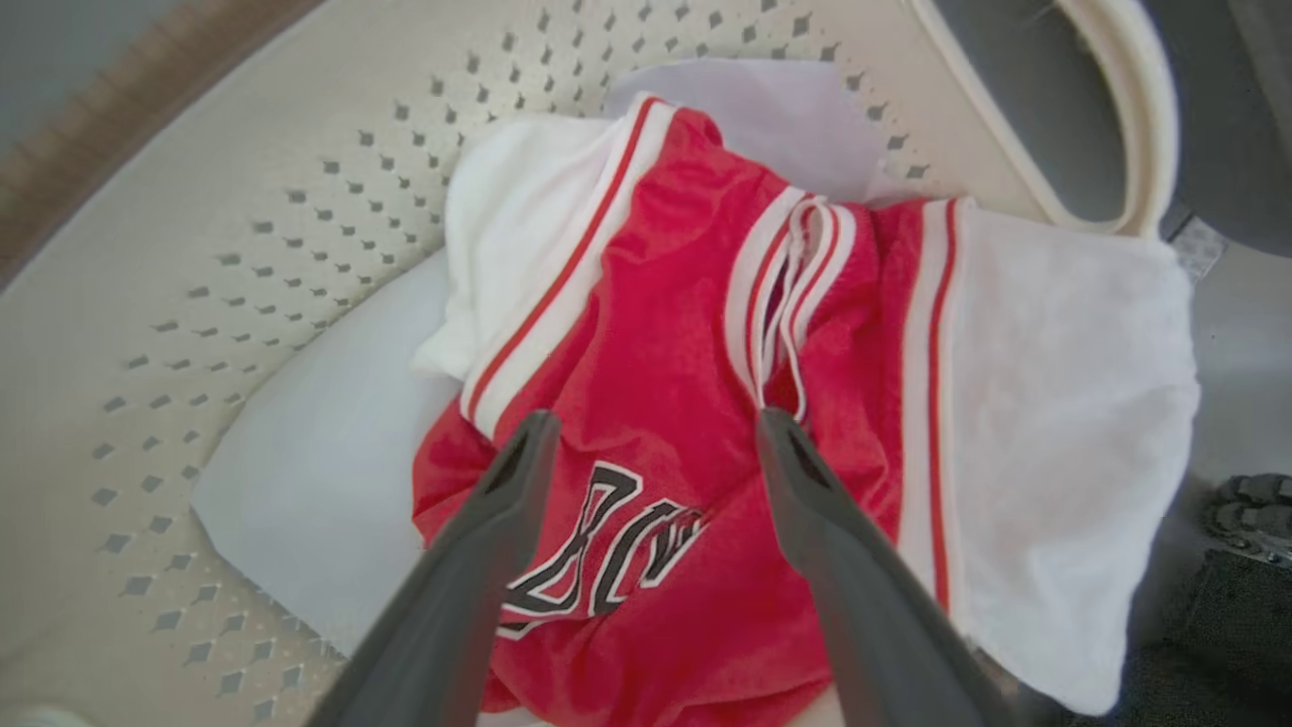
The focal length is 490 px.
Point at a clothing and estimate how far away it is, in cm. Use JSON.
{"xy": [679, 296], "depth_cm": 15.6}
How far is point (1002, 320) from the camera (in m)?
0.150
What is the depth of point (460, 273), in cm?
17.1
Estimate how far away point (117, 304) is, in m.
0.123
